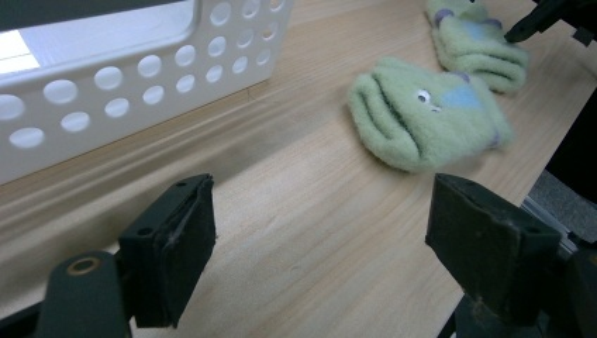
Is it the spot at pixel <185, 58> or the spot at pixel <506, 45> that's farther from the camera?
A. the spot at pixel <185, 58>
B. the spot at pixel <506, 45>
B
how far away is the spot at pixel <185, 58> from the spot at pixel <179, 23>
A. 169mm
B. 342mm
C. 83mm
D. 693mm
C
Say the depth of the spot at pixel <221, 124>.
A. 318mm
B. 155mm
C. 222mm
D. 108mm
B
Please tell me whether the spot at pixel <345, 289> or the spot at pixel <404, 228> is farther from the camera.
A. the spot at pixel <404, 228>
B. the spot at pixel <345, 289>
A
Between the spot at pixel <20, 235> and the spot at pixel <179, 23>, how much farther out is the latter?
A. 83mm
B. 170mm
A
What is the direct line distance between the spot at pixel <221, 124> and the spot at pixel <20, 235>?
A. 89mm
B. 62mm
A
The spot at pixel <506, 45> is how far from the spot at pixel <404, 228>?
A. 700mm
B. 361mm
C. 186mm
C
